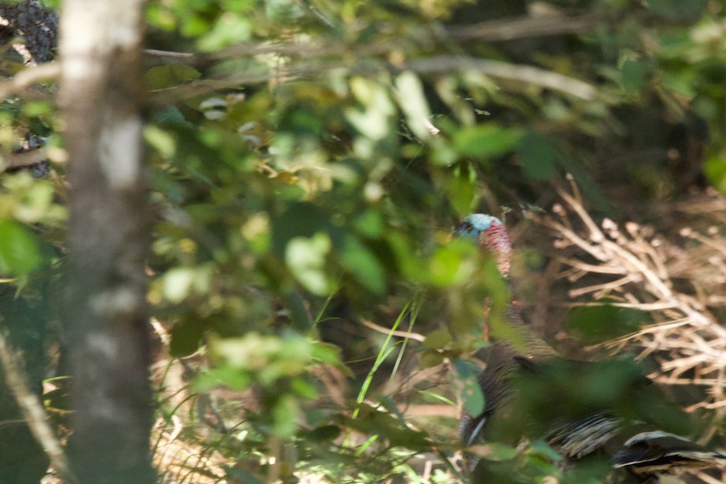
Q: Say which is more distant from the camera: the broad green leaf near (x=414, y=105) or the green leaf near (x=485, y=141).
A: The broad green leaf
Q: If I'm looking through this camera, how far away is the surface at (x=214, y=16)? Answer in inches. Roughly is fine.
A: 68 inches
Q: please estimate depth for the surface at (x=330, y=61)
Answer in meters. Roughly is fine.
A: 1.62 meters
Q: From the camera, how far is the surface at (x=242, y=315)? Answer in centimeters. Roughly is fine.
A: 166 centimeters
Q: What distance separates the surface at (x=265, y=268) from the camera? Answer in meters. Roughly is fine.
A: 1.59 meters
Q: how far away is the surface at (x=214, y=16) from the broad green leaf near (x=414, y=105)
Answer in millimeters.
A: 280 millimeters
